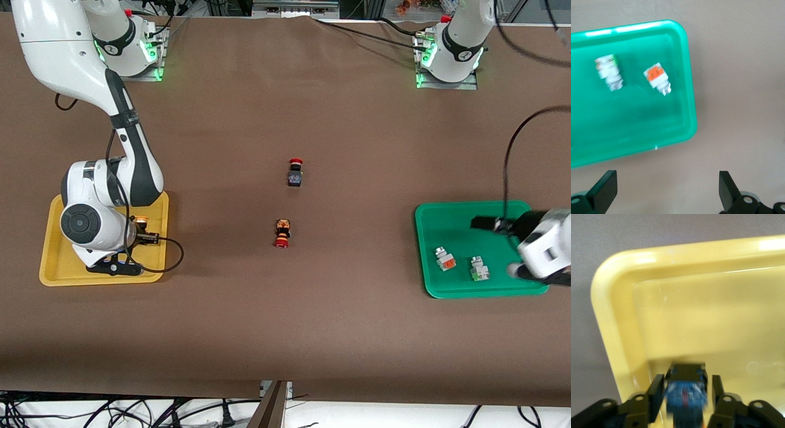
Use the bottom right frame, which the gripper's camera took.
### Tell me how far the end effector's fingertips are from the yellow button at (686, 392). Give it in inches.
1.0 inches in a straight line.

